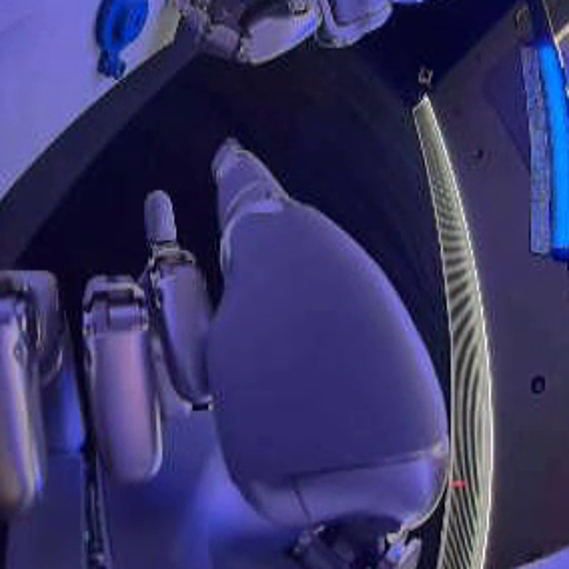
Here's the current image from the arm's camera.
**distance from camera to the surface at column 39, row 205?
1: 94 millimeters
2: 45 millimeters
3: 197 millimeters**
3

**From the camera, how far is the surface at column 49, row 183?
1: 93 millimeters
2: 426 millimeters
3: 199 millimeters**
3

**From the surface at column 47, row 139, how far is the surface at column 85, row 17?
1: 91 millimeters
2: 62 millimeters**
1

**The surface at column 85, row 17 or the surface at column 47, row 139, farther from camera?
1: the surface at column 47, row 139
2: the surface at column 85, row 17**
1

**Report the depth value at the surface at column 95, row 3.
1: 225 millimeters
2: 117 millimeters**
2

